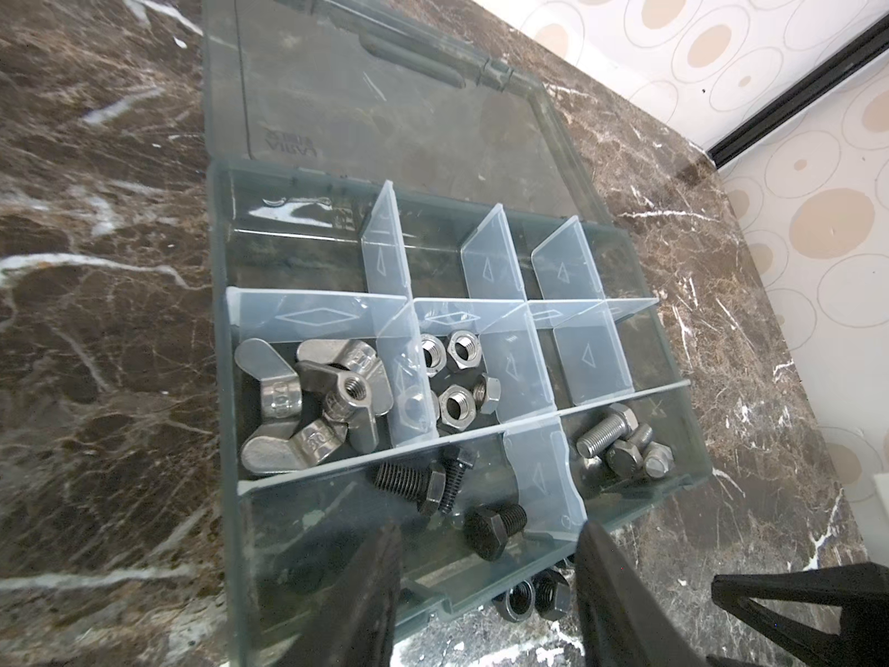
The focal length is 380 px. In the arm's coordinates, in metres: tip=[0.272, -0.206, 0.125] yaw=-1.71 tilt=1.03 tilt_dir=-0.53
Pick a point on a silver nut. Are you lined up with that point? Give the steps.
Silver nut: at (455, 399)
Spot straight below the gripper: (354, 539)
Offset right in the picture ~ 0.050 m
Offset up in the picture ~ 0.071 m
Picture right, in the arm's axes = (cos(yaw), sin(yaw)) = (cos(-1.71), sin(-1.71)) = (-0.139, -0.990)
Picture up, in the arm's axes = (-sin(yaw), cos(yaw)) = (0.990, -0.139)
Move = offset right * picture right + offset up * picture up = 0.050 * (-0.139, -0.990) + 0.071 * (0.990, -0.139) = (0.063, -0.059) m
New position = tip + move = (0.272, -0.206) + (0.063, -0.059) = (0.335, -0.265) m
Length of the move = sqrt(0.063**2 + (-0.059)**2) = 0.086 m
Lined up (within 0.02 m)? 0.086 >= 0.02, so no
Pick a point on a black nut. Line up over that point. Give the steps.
Black nut: at (515, 601)
Spot straight below the gripper: (354, 539)
Offset right in the picture ~ 0.091 m
Offset up in the picture ~ -0.031 m
Picture right, in the arm's axes = (cos(yaw), sin(yaw)) = (cos(-1.71), sin(-1.71)) = (-0.139, -0.990)
Picture up, in the arm's axes = (-sin(yaw), cos(yaw)) = (0.990, -0.139)
Move = offset right * picture right + offset up * picture up = 0.091 * (-0.139, -0.990) + (-0.031) * (0.990, -0.139) = (-0.043, -0.086) m
New position = tip + move = (0.272, -0.206) + (-0.043, -0.086) = (0.229, -0.292) m
Length of the move = sqrt((-0.043)**2 + (-0.086)**2) = 0.096 m
Lined up already (within 0.02 m)? 0.096 >= 0.02, so no
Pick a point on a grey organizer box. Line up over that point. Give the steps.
Grey organizer box: at (355, 255)
Spot straight below the gripper: (354, 539)
Offset right in the picture ~ -0.022 m
Offset up in the picture ~ 0.146 m
Picture right, in the arm's axes = (cos(yaw), sin(yaw)) = (cos(-1.71), sin(-1.71)) = (-0.139, -0.990)
Picture up, in the arm's axes = (-sin(yaw), cos(yaw)) = (0.990, -0.139)
Move = offset right * picture right + offset up * picture up = -0.022 * (-0.139, -0.990) + 0.146 * (0.990, -0.139) = (0.148, 0.001) m
New position = tip + move = (0.272, -0.206) + (0.148, 0.001) = (0.420, -0.205) m
Length of the move = sqrt(0.148**2 + 0.001**2) = 0.148 m
Lined up already (within 0.02 m)? 0.148 >= 0.02, so no
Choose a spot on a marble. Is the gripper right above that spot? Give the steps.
Marble: at (93, 554)
Spot straight below the gripper: (354, 539)
Offset right in the picture ~ -0.094 m
Offset up in the picture ~ -0.003 m
Picture right, in the arm's axes = (cos(yaw), sin(yaw)) = (cos(-1.71), sin(-1.71)) = (-0.139, -0.990)
Picture up, in the arm's axes = (-sin(yaw), cos(yaw)) = (0.990, -0.139)
Move = offset right * picture right + offset up * picture up = -0.094 * (-0.139, -0.990) + (-0.003) * (0.990, -0.139) = (0.010, 0.093) m
New position = tip + move = (0.272, -0.206) + (0.010, 0.093) = (0.282, -0.113) m
Length of the move = sqrt(0.010**2 + 0.093**2) = 0.094 m
Lined up (within 0.02 m)? 0.094 >= 0.02, so no
